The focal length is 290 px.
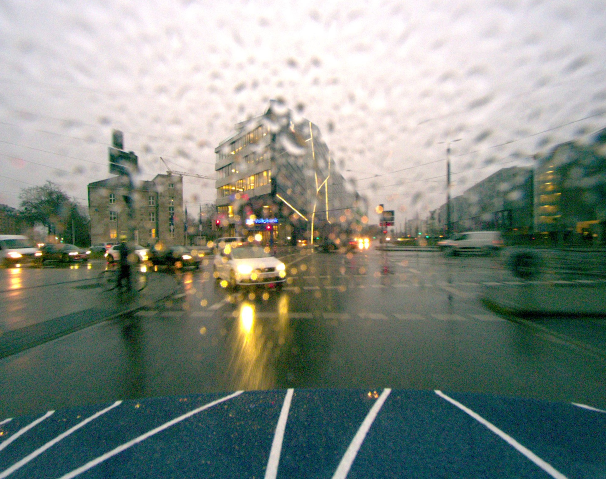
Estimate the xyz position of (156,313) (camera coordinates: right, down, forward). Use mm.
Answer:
(-3707, 1862, 7076)

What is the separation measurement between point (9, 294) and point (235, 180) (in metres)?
45.0

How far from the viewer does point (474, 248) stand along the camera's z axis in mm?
23337

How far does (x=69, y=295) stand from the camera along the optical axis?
8.87 metres

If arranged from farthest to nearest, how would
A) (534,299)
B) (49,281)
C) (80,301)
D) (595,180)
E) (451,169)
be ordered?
(595,180) → (451,169) → (49,281) → (80,301) → (534,299)

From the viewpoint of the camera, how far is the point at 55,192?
70.2 m

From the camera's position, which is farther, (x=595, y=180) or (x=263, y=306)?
(x=595, y=180)

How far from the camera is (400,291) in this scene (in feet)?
28.5

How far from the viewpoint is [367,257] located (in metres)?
22.3

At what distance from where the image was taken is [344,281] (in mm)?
11096

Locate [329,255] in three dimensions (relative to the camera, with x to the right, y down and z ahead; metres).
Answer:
(2.32, 1.43, 25.76)

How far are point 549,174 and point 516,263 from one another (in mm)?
99660

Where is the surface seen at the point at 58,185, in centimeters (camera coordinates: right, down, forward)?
(-6546, -1428, 7438)

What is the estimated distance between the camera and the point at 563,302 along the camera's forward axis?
644cm

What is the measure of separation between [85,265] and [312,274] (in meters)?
22.5

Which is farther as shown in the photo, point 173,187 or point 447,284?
point 173,187

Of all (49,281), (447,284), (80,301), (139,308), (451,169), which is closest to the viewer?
(139,308)

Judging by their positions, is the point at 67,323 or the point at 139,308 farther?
the point at 139,308

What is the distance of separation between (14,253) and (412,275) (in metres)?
27.2

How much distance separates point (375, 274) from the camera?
1255 cm

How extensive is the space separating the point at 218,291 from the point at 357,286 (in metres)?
5.02

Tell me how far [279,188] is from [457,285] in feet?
115

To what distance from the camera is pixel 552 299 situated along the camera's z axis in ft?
22.4
